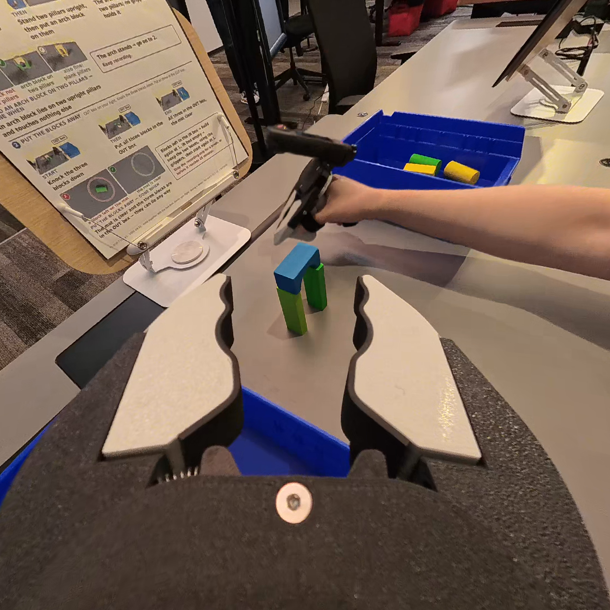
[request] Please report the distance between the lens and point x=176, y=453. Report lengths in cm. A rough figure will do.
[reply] 6 cm
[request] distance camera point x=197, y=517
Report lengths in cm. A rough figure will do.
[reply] 5 cm
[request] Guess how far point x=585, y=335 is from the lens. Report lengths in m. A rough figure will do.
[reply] 0.39 m
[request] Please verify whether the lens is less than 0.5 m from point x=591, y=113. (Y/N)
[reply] N
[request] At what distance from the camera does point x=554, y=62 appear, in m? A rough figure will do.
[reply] 0.83 m
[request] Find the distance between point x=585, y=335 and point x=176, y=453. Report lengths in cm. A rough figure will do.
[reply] 50 cm
